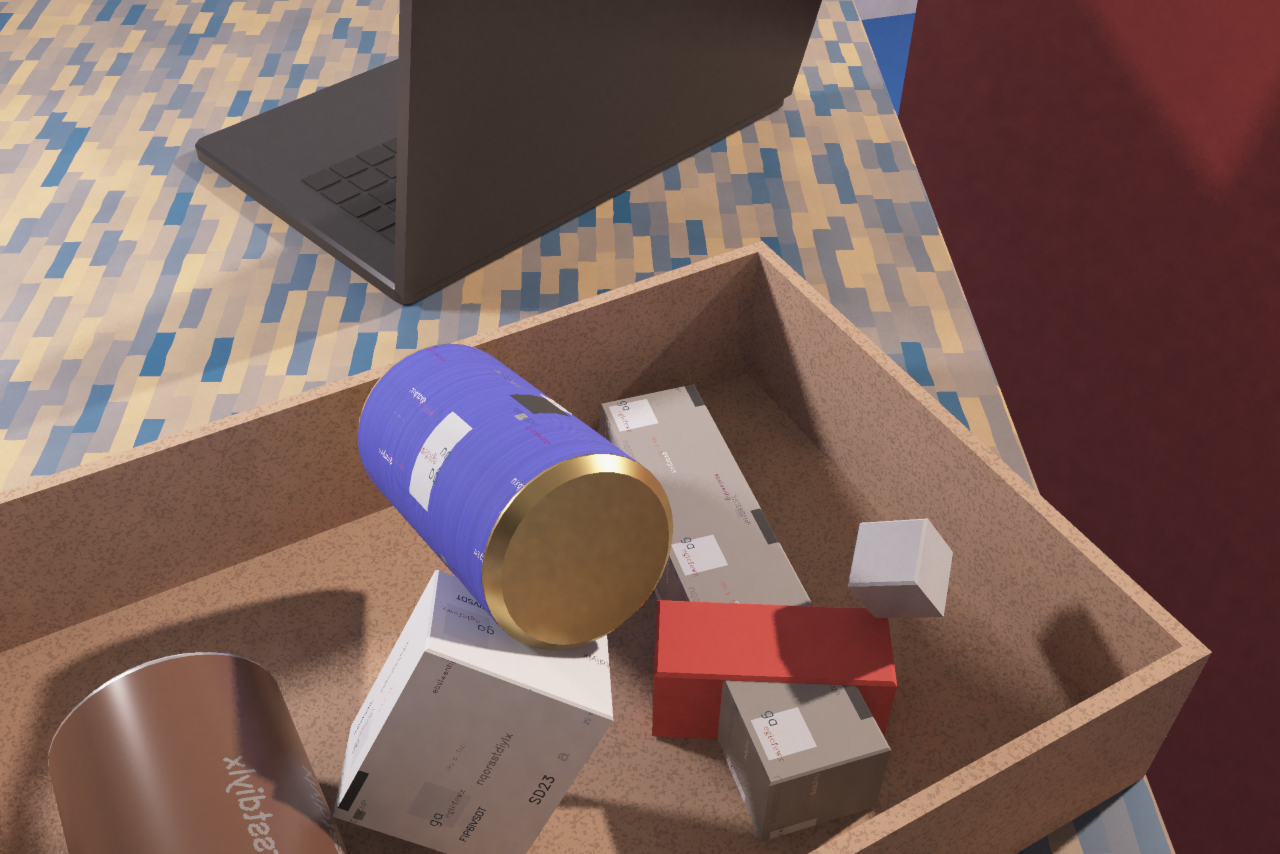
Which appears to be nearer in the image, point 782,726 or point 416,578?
point 782,726

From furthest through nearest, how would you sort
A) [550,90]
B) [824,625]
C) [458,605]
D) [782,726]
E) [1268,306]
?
[1268,306] → [550,90] → [824,625] → [782,726] → [458,605]

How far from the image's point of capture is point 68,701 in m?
0.459

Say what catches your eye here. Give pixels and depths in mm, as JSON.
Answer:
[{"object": "block", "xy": [762, 655], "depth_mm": 429}]

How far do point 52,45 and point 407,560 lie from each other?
0.562m

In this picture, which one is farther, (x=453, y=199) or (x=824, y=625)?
(x=453, y=199)

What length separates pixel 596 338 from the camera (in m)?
0.532

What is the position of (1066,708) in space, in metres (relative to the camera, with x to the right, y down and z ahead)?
(0.160, 0.105, 0.460)

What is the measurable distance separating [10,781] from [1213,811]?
1.003 metres

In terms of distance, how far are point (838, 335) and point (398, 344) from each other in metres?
0.230

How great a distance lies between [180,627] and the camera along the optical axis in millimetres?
484

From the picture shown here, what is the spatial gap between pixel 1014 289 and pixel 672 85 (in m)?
1.014

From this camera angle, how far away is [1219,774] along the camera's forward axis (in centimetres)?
107.5

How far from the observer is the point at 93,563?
0.471 meters

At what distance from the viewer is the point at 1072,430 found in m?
1.395

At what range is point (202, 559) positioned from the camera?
0.497 meters

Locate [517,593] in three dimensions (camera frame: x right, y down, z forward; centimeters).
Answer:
(-3.6, 4.9, 36.4)

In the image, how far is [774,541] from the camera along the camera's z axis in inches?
18.48
